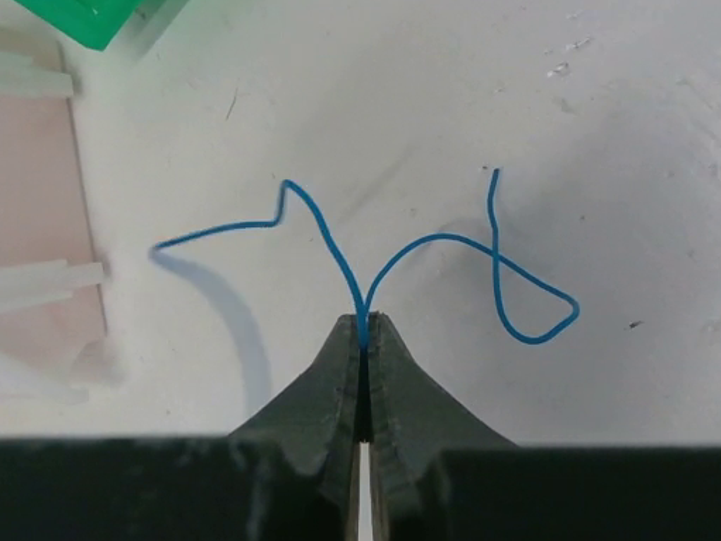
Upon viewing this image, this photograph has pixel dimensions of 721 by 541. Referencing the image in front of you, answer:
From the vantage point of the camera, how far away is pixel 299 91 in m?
0.239

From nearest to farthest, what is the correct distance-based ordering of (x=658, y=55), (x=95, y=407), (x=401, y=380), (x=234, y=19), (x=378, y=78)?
(x=401, y=380), (x=658, y=55), (x=378, y=78), (x=234, y=19), (x=95, y=407)

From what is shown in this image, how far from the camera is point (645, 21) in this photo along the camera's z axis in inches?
7.16

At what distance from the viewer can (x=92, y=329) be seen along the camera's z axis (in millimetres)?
295

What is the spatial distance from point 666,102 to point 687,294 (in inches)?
2.34

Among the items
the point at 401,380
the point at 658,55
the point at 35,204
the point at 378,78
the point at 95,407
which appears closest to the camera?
the point at 401,380

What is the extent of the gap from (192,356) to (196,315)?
20mm

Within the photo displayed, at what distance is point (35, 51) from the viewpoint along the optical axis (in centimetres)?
28.3

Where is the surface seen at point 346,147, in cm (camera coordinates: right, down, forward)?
(-0.5, -4.7, 23.3)

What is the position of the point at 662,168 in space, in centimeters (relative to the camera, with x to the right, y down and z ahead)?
(9.3, -3.1, 18.5)

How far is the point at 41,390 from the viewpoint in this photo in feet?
0.894

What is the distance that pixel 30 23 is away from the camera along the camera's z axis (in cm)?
30.4

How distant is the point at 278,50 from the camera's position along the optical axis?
24.1 centimetres

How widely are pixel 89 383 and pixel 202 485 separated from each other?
31.5 centimetres

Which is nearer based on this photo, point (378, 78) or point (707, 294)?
point (707, 294)

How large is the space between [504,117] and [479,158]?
0.63 inches

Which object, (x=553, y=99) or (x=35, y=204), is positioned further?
(x=35, y=204)

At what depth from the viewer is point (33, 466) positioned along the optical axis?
0.033 m

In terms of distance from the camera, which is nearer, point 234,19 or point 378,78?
point 378,78

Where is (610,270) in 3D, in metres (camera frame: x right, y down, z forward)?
(0.081, 0.000, 0.196)

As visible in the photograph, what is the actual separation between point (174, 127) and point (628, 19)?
18.7 centimetres

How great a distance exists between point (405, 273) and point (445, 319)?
0.023 metres

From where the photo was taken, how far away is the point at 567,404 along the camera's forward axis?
0.207m
